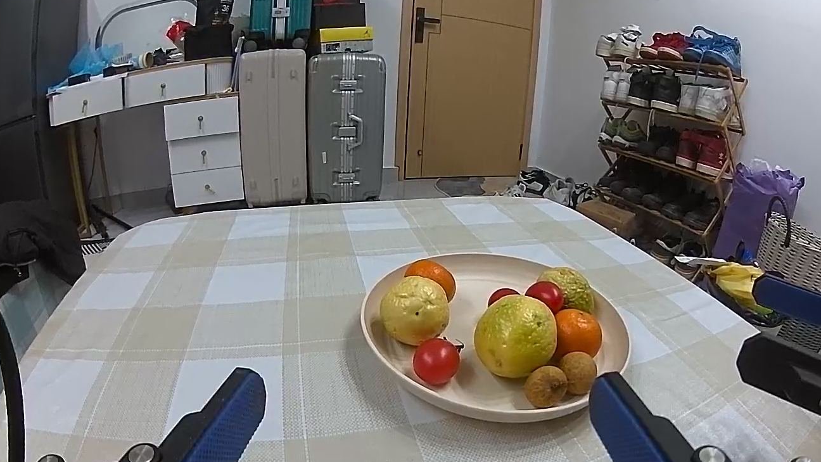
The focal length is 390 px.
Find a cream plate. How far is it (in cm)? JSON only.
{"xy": [476, 277], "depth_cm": 35.7}
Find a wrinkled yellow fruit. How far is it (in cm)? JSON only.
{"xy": [413, 308], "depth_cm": 24.7}
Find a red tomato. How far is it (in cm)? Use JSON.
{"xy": [438, 360], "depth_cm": 22.4}
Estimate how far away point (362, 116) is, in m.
1.623
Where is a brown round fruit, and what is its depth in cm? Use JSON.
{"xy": [547, 383], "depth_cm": 21.0}
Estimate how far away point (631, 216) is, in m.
1.521
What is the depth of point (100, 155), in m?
1.494
